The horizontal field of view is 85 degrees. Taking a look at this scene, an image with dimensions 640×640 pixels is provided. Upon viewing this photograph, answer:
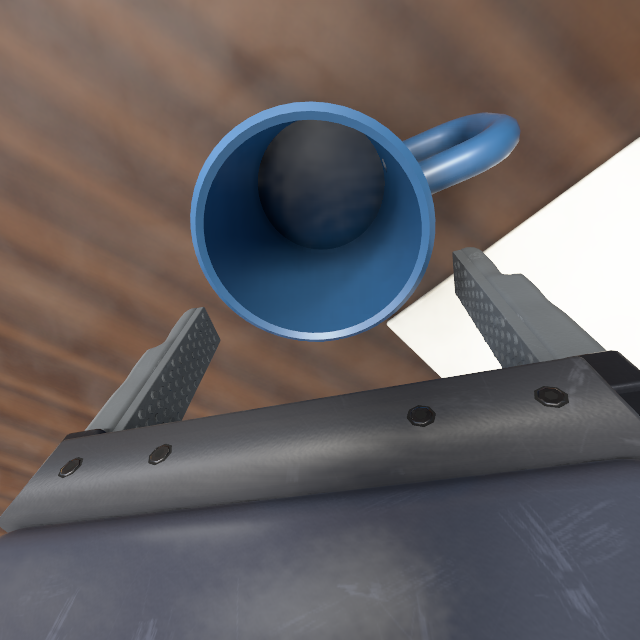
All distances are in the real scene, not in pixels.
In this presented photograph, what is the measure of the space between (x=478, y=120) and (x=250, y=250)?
99mm

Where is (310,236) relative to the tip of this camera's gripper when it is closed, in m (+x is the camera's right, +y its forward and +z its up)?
(-0.008, 0.034, 0.036)

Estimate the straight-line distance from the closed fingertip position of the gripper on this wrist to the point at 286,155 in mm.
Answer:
74

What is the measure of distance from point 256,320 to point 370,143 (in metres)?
0.104

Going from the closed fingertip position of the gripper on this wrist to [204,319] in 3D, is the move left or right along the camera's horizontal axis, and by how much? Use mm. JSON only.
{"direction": "left", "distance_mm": 55}

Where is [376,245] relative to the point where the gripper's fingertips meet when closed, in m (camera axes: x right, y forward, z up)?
(0.023, 0.005, 0.025)

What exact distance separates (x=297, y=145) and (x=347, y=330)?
9.8cm

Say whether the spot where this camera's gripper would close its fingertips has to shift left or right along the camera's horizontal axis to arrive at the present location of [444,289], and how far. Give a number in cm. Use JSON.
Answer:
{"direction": "right", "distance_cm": 7.1}

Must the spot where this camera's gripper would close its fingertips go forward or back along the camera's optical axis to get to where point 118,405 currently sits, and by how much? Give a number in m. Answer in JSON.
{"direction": "back", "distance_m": 0.048}

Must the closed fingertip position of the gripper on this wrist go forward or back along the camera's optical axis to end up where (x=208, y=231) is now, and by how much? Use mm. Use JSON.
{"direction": "back", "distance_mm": 43}

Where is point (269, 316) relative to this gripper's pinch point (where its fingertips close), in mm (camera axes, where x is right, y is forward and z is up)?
(-22, -27, -8)

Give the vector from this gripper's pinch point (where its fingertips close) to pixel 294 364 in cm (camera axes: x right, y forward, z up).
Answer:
(-2.1, 9.0, -4.1)

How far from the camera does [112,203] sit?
0.190 metres

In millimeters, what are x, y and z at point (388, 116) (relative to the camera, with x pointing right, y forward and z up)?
(32, 163, 96)

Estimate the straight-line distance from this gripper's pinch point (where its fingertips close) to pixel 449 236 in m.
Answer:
0.087

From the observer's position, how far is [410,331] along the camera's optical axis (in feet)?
0.730

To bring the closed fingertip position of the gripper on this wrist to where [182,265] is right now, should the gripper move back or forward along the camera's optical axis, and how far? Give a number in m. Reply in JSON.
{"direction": "forward", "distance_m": 0.052}

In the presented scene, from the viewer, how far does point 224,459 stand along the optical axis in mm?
63

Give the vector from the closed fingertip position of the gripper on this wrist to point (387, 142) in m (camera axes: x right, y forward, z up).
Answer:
(0.015, -0.063, 0.038)

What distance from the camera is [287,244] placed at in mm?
186
